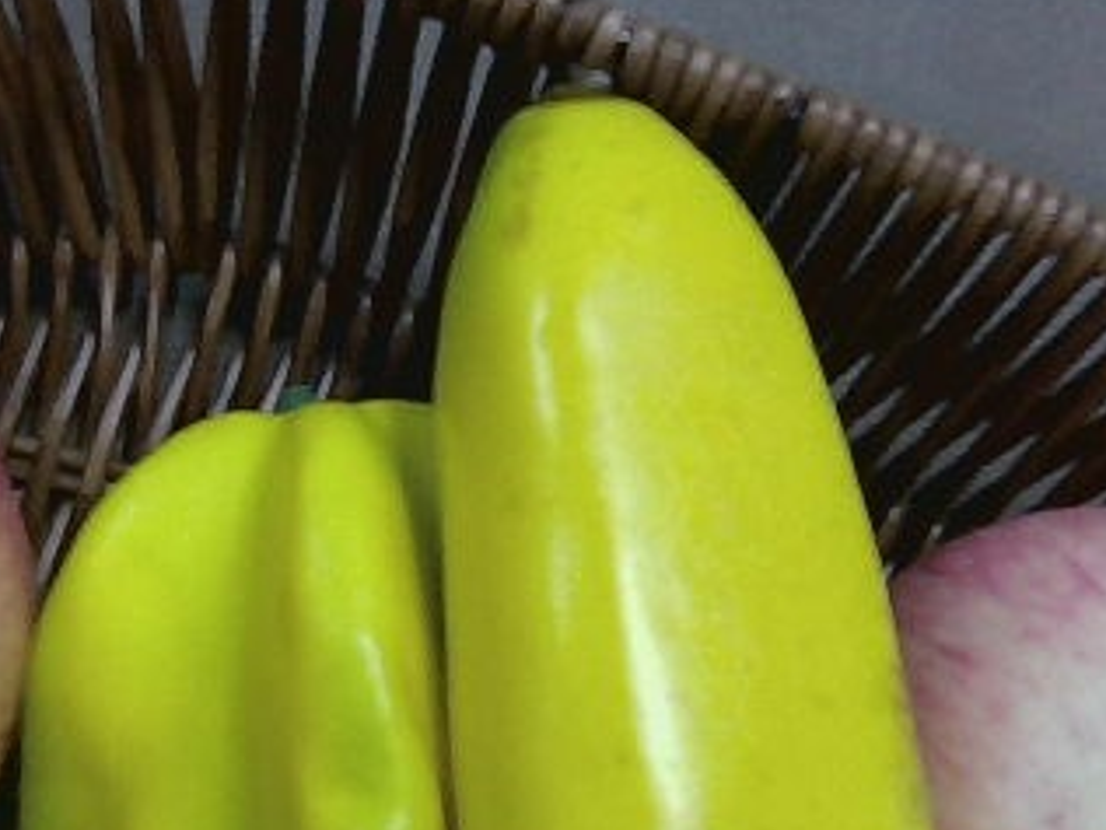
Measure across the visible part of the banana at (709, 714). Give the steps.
Physical span ≈ 3.4 cm
Endpoints: (453, 738), (903, 697)
Span in pixels = √((903 - 453)² + (738 - 697)²) = 452 px
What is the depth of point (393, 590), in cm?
12.8
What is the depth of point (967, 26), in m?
0.219
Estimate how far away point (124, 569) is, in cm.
15.0
